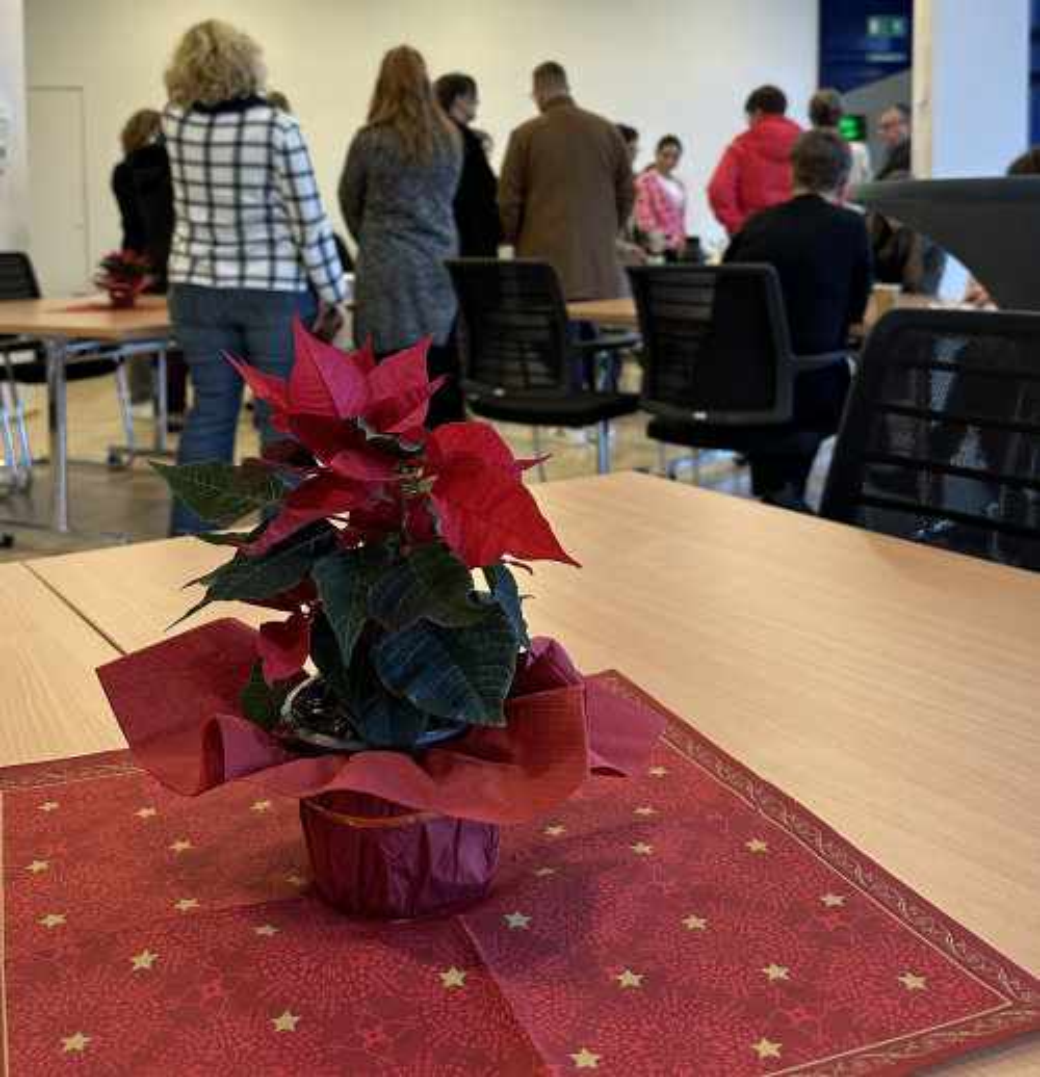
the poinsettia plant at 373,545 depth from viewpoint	833 mm
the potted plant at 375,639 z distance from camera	837 mm
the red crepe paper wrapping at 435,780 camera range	841 mm
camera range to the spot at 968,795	925 mm
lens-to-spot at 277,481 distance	842 mm
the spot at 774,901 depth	867 mm
